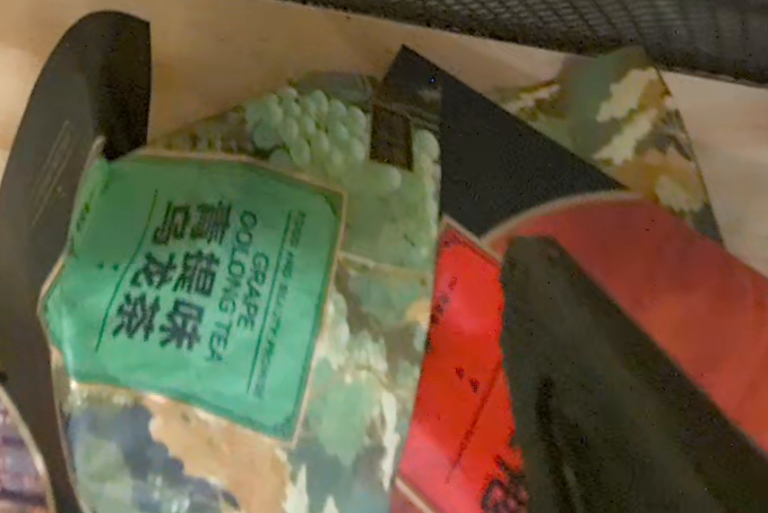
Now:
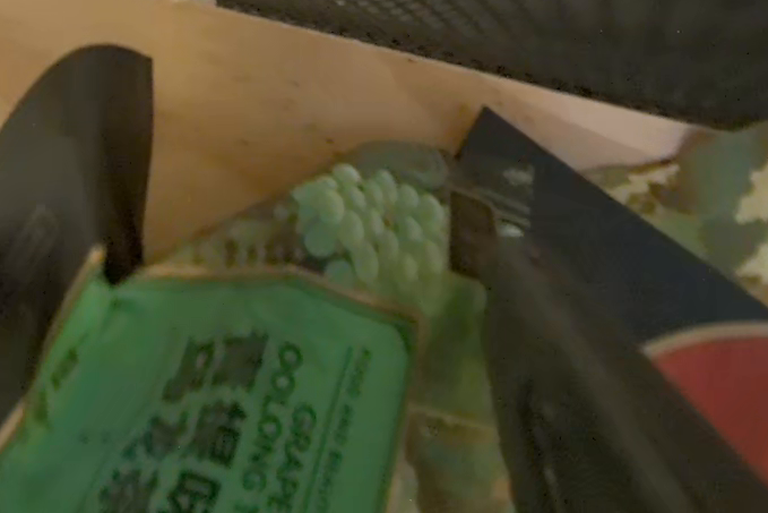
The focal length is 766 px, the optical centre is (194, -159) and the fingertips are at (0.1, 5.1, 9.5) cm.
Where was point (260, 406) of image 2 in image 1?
[229, 254]
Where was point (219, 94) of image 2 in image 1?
[206, 50]
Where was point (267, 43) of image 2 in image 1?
[241, 11]
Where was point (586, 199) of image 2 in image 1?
[484, 110]
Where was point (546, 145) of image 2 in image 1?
[454, 73]
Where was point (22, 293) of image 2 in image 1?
[58, 179]
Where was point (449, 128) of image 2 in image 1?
[376, 62]
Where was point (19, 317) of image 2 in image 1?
[58, 194]
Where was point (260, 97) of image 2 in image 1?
[237, 51]
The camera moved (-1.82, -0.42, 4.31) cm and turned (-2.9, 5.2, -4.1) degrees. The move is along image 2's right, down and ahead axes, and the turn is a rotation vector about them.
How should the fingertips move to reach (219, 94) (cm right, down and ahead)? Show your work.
In image 1: (206, 50)
Lens distortion: small
Corrected for the turn = (206, 50) rotated by (2.9, -5.2, 4.1) degrees = (123, 7)
Shift in x = 123 − 219 = -96 px
Pixels from centre = 123 − 194 = -71 px
Depth = (focal length × move right − pixels from centre × move ahead) / shift = (766 × (-1.82) − (-71) × 4.31) / (-96) = (-1394.12 − (-306.01)) / (-96) = -1088.11 / (-96) = 11.3 cm
Right of the camera ≈ 0.4 cm
Down from the camera ≈ 3.4 cm
From the fingertips = (right, down, depth) − fingertips = (0.4, 3.4, 11.3) − (0.1, 5.1, 9.5) = (0.3, -1.7, 1.8) cm
Between the fingers? no
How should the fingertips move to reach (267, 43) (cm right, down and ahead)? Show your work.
In image 1: (241, 11)
Lens distortion: small
Corrected for the turn = (241, 11) rotated by (2.9, -5.2, 4.1) degrees = (161, -29)
Shift in x = 161 − 267 = -106 px
Pixels from centre = 161 − 194 = -33 px
Depth = (focal length × move right − pixels from centre × move ahead) / shift = (766 × (-1.82) − (-33) × 4.31) / (-106) = (-1394.12 − (-142.23)) / (-106) = -1251.89 / (-106) = 11.8 cm
Right of the camera ≈ 1.1 cm
Down from the camera ≈ 2.9 cm
From the fingertips = (right, down, depth) − fingertips = (1.1, 2.9, 11.8) − (0.1, 5.1, 9.5) = (1.0, -2.2, 2.3) cm
Between the fingers? no
